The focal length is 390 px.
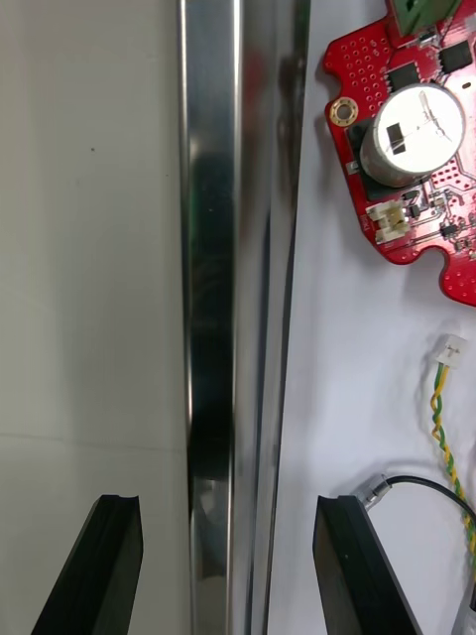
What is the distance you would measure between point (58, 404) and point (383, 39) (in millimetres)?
132

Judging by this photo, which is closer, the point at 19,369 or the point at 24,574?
the point at 19,369

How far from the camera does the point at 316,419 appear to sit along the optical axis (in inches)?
4.61

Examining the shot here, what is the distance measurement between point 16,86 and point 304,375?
4.17 inches

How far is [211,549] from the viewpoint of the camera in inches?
3.72

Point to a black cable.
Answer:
(427, 483)

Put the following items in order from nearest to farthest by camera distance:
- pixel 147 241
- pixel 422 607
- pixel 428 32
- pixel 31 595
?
pixel 428 32
pixel 147 241
pixel 422 607
pixel 31 595

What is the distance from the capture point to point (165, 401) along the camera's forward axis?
12.2 cm

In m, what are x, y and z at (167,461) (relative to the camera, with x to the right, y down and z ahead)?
(-0.021, 0.048, 0.130)

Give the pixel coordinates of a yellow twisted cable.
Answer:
(437, 410)

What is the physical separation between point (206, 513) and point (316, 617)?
0.096m

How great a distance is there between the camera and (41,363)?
12.2 cm

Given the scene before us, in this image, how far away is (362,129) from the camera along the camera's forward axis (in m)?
0.085

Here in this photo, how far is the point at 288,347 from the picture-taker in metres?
0.108

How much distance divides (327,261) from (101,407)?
0.272 ft

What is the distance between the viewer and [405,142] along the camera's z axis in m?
0.070

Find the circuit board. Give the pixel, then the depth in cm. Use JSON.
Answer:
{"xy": [416, 149], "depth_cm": 7.0}

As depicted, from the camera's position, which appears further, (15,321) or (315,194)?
(15,321)

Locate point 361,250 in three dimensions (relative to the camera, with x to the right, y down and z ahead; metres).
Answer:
(0.034, -0.017, 0.100)

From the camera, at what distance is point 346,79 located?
84 mm
